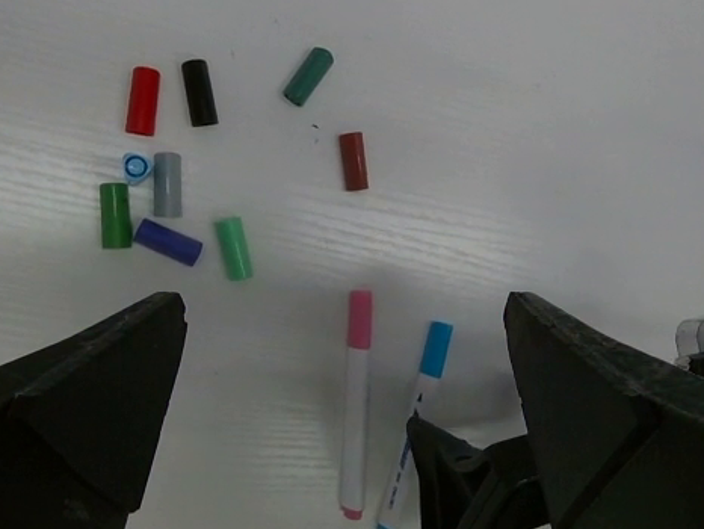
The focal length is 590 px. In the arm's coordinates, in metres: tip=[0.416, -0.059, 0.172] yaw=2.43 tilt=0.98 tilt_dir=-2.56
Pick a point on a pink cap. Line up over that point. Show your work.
Pink cap: at (360, 298)
Going straight down, the gripper lands at: (241, 282)
Error right in the picture ≈ 0.062 m
Error up in the picture ≈ -0.010 m
Picture right, in the arm's axes = (cos(yaw), sin(yaw)) = (cos(2.43), sin(2.43)) = (-0.757, 0.653)
Picture up, in the arm's axes = (-sin(yaw), cos(yaw)) = (-0.653, -0.757)
Move = error right · picture right + error up · picture up = 0.062 · (-0.757, 0.653) + (-0.010) · (-0.653, -0.757) = (-0.040, 0.048) m
Target = tip + move = (0.416, -0.059) + (-0.040, 0.048) = (0.376, -0.011) m
Length of the move = √((-0.040)² + 0.048²) = 0.062 m
Lined up already (within 0.02 m)? 0.062 ≥ 0.02, so no
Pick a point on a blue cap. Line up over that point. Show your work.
Blue cap: at (441, 331)
Going straight down, the gripper lands at: (241, 282)
Error right in the picture ≈ 0.112 m
Error up in the picture ≈ -0.030 m
Picture right, in the arm's axes = (cos(yaw), sin(yaw)) = (cos(2.43), sin(2.43)) = (-0.757, 0.653)
Picture up, in the arm's axes = (-sin(yaw), cos(yaw)) = (-0.653, -0.757)
Move = error right · picture right + error up · picture up = 0.112 · (-0.757, 0.653) + (-0.030) · (-0.653, -0.757) = (-0.065, 0.096) m
Target = tip + move = (0.416, -0.059) + (-0.065, 0.096) = (0.351, 0.037) m
Length of the move = √((-0.065)² + 0.096²) = 0.116 m
Lined up already (within 0.02 m)? 0.116 ≥ 0.02, so no
